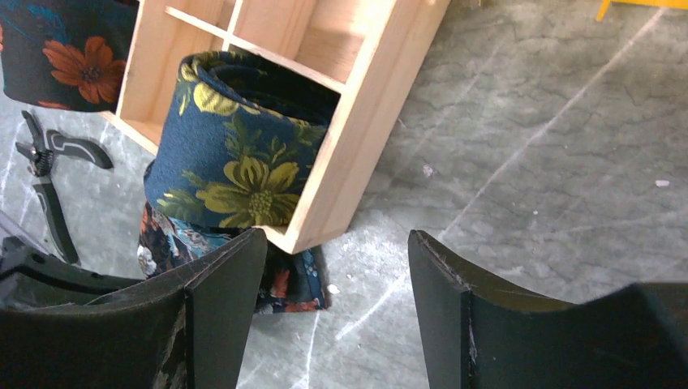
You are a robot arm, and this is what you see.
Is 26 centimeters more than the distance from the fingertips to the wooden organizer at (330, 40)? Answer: yep
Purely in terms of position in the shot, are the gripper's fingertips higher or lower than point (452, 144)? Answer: lower
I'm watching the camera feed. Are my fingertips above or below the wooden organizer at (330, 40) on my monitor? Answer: below
